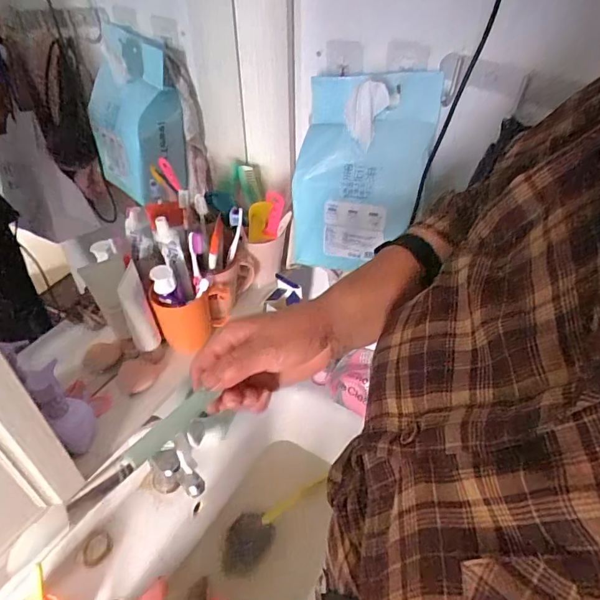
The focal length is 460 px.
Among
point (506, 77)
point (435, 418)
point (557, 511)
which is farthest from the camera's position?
point (506, 77)

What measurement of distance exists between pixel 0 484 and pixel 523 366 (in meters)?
0.500

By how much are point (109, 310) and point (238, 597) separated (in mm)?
562

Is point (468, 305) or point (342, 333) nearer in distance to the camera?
point (468, 305)

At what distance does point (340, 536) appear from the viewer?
361mm

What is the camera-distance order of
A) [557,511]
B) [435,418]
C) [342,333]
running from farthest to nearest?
[342,333], [435,418], [557,511]

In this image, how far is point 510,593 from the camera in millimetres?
177

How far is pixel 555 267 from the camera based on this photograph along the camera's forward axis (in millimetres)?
230

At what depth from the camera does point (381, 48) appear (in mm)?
624

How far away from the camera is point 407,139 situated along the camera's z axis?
0.612 metres

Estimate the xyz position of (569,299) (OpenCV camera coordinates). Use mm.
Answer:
(124, 0, 213)

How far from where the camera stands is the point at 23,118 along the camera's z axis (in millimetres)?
1015

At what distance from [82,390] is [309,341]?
0.494 metres

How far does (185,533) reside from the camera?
82.2cm

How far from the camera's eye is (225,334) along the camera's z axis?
0.342 metres

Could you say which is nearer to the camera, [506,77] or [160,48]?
[506,77]

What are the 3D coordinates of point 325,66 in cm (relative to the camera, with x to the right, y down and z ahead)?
(3.7, -33.2, 65.6)

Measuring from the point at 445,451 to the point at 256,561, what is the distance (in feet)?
2.555

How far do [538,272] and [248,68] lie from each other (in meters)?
0.943

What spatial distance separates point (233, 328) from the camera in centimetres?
34.3

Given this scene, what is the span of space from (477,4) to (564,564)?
1.914 feet

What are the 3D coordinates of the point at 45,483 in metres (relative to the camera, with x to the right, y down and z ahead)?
(-0.281, 0.202, 0.509)

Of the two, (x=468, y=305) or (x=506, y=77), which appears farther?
(x=506, y=77)
